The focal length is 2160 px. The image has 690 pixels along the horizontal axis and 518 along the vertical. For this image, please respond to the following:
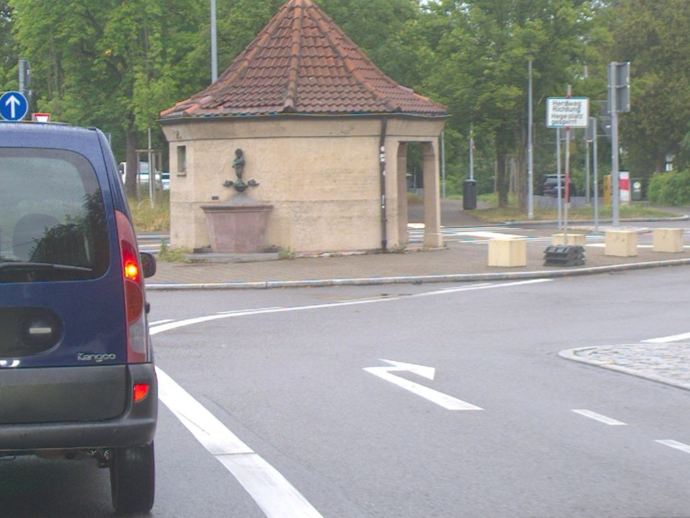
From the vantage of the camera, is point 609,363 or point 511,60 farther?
point 511,60

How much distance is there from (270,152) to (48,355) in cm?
2992

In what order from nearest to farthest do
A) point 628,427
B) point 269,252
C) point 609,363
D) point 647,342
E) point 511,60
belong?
point 628,427 → point 609,363 → point 647,342 → point 269,252 → point 511,60

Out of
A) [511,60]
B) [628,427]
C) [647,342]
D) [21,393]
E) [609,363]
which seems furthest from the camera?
[511,60]

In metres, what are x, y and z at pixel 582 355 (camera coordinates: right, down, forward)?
(2.25, 0.91, 20.59)

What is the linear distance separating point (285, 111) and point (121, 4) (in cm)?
3371

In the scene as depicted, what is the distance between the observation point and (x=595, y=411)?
50.2 feet

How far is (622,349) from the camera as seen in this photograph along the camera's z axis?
21.5 m

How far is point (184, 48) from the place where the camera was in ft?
235

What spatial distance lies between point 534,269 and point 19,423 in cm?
2650

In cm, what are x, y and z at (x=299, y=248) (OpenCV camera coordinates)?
(-81, -18, 3841)

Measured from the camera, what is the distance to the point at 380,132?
38.8 meters

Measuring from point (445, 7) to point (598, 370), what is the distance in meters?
53.5

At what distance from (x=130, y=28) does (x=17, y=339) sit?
61.6m

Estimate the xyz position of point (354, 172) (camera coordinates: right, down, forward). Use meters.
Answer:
(0.17, -1.54, 38.76)

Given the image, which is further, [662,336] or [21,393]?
[662,336]

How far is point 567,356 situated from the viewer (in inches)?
814

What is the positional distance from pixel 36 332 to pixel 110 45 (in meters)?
65.7

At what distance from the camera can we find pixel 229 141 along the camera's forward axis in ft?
129

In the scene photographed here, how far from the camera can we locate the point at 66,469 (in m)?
9.26

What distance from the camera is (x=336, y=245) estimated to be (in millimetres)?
38704

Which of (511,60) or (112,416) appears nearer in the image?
(112,416)

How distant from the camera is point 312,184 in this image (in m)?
38.5
